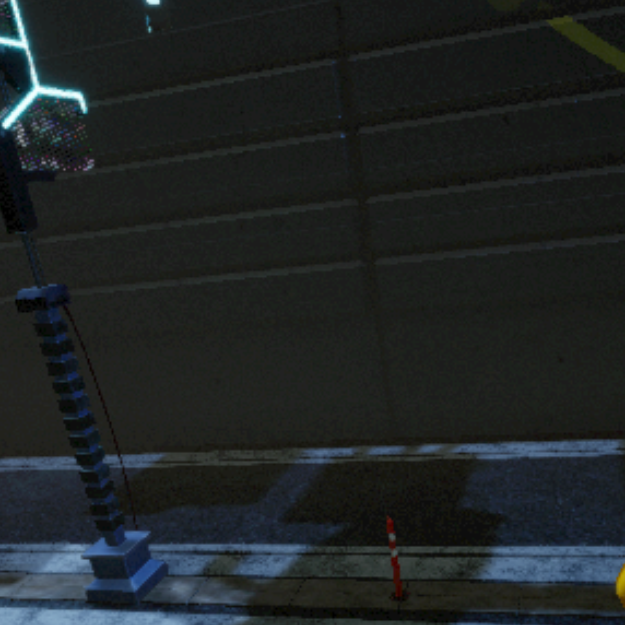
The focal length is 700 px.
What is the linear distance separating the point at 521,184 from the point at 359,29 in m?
3.16

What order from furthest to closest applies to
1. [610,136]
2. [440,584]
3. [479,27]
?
[479,27] → [610,136] → [440,584]

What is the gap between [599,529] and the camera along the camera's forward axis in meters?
7.73

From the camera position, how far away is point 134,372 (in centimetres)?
1344

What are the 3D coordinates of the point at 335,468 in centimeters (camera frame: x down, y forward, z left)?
(258, 1115, -40)

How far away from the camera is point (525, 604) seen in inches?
255

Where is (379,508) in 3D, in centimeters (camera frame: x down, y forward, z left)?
(275, 939, -94)

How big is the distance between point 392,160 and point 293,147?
1.53m

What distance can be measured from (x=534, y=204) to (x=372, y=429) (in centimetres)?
452

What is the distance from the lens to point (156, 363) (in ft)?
43.4

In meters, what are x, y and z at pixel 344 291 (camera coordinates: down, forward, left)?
(-0.24, 11.53, -0.56)

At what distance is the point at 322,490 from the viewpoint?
10.3m

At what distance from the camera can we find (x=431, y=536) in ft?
27.2

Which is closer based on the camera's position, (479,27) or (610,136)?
(610,136)

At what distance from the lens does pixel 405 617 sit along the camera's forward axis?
22.1 feet

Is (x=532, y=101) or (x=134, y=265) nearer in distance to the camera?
(x=532, y=101)

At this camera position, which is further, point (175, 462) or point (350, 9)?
point (175, 462)

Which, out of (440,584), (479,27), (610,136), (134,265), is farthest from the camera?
(134,265)

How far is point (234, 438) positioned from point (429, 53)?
278 inches

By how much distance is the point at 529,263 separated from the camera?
10448mm

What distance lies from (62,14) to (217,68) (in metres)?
2.62

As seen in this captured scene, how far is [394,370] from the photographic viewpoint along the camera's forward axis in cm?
1170

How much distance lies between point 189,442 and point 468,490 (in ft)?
19.5
